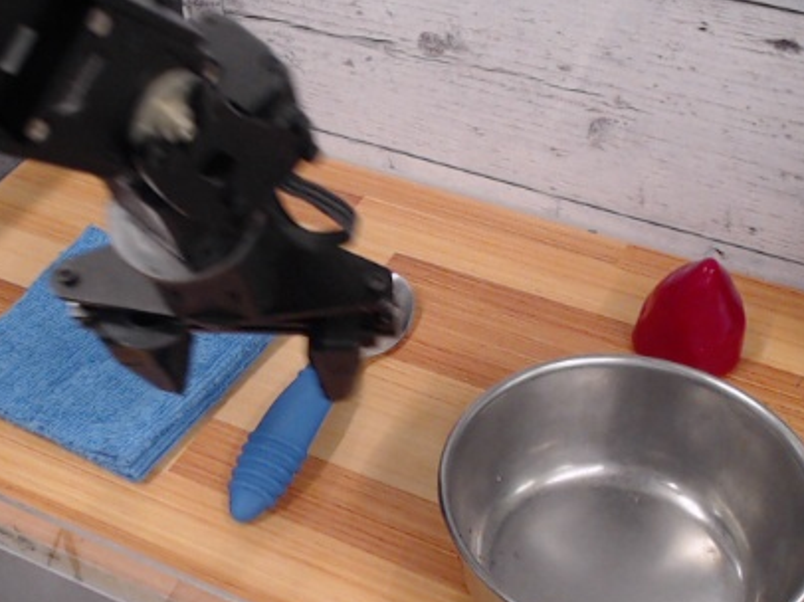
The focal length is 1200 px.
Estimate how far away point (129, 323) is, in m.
0.363
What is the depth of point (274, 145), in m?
0.276
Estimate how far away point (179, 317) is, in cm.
34.7
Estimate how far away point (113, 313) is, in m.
0.364
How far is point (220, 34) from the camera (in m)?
0.284
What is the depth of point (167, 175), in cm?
24.8
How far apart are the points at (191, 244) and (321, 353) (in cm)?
7.7
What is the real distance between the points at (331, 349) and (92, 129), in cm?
14.4
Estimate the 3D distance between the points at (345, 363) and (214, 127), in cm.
12.6
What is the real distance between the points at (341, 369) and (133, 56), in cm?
16.4
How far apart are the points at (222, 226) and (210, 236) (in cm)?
1.6
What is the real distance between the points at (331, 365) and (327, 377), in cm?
1.2
